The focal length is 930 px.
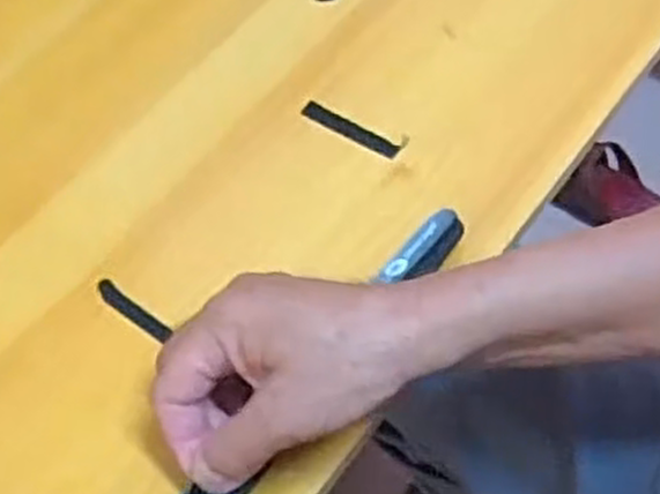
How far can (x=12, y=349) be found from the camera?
48.5 cm

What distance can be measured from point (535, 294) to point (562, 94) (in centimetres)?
21.1

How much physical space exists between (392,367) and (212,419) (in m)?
0.100

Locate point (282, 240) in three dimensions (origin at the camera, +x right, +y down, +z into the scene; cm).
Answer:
(-2.3, -0.3, 50.2)

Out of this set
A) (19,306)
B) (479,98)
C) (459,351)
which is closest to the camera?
(459,351)

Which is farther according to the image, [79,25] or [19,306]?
[79,25]

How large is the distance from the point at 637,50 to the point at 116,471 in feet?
1.236

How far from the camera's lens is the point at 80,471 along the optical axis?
447 millimetres

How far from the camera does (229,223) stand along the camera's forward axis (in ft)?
1.665

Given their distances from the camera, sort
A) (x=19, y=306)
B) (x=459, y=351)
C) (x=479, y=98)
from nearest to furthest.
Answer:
(x=459, y=351), (x=19, y=306), (x=479, y=98)

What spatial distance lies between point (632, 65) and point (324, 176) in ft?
0.647

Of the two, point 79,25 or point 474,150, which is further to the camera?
point 79,25

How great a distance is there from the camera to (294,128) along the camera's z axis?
1.770 ft

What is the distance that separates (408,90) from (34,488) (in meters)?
0.292

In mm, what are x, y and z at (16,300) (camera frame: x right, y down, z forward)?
(-153, 28, 495)

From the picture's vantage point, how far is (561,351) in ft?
1.277

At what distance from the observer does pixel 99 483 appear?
17.39 inches

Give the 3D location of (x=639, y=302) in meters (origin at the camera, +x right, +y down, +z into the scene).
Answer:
(0.129, 0.023, 0.375)

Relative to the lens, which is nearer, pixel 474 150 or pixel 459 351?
pixel 459 351

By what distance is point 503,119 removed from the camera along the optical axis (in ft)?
1.771

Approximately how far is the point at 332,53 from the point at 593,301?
25.5cm

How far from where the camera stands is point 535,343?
0.385m

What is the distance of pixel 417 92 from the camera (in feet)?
1.809
